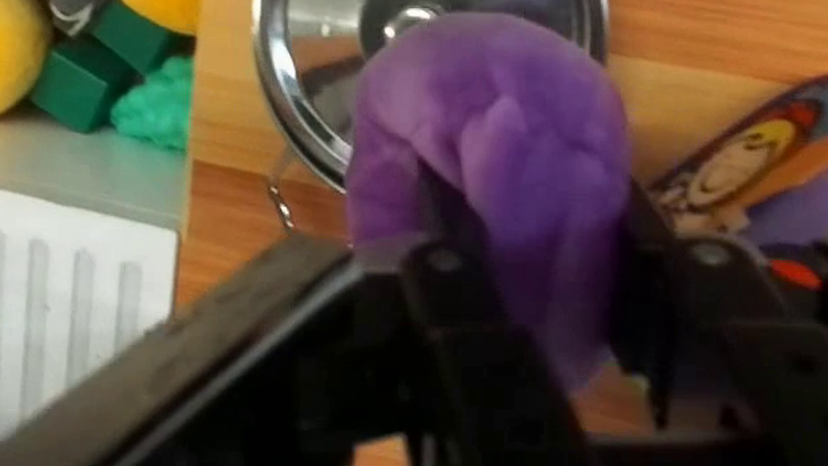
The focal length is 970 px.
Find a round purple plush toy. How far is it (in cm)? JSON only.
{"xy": [486, 104], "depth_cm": 14.5}
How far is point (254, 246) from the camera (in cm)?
34.1
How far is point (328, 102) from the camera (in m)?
0.288
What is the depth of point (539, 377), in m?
0.096
